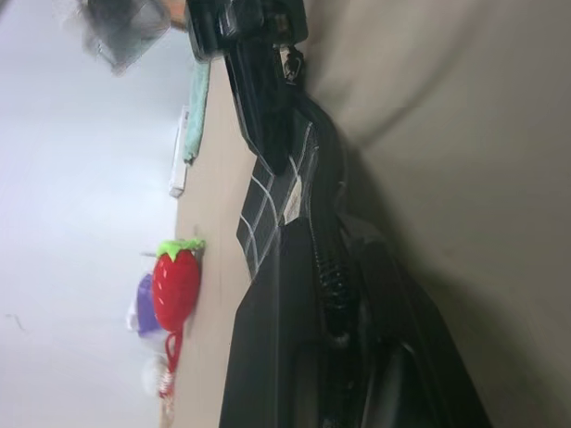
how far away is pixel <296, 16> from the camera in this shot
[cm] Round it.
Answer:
I'd say 19 centimeters.
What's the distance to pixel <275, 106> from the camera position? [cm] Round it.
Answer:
Around 18 centimeters.
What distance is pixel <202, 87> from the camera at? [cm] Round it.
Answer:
64 centimeters from the camera.
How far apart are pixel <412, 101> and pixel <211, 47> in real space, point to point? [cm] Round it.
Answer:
It comes to 11 centimeters.
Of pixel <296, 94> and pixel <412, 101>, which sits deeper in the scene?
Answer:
Pixel <296, 94>.
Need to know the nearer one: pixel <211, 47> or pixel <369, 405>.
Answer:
Should be pixel <369, 405>.
